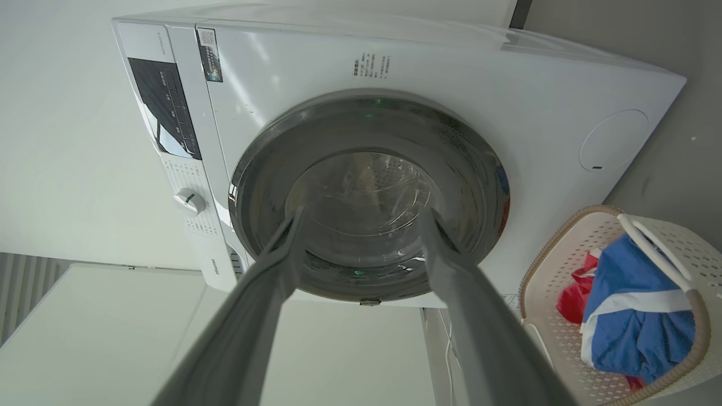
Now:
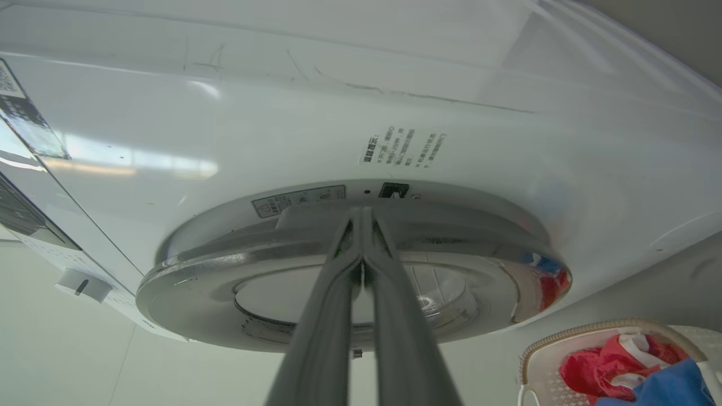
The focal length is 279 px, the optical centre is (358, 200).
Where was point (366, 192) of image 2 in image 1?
[357, 98]
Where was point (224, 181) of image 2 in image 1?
[287, 92]
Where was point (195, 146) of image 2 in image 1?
[276, 69]
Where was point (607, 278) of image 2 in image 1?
[572, 205]
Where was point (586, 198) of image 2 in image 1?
[495, 103]
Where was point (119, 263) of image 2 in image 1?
[220, 169]
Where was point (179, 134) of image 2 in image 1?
[270, 63]
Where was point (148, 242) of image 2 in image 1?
[241, 145]
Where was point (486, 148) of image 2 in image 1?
[413, 64]
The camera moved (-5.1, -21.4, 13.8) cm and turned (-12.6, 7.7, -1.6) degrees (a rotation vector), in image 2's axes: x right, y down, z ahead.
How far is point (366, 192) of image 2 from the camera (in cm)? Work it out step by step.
In image 1: (357, 98)
Lens distortion: small
Corrected for the turn = (357, 98) rotated by (12.6, -7.7, 1.6) degrees = (321, 19)
Shift in y = 19 - 192 = -173 px
Pixels from centre = 19 - 200 = -181 px
Depth = (focal length * move down - pixels from centre * move ahead) / shift = (279 * (-21.4) - (-181) * 13.8) / (-173) = (-5970.6 - (-2497.8)) / (-173) = -3472.8 / (-173) = 20.1 cm
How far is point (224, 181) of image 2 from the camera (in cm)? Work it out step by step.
In image 1: (287, 92)
Lens distortion: small
Corrected for the turn = (287, 92) rotated by (12.6, -7.7, 1.6) degrees = (238, 3)
Shift in y = 3 - 181 = -178 px
Pixels from centre = 3 - 200 = -197 px
Depth = (focal length * move down - pixels from centre * move ahead) / shift = (279 * (-21.4) - (-197) * 13.8) / (-178) = (-5970.6 - (-2718.6)) / (-178) = -3252 / (-178) = 18.3 cm
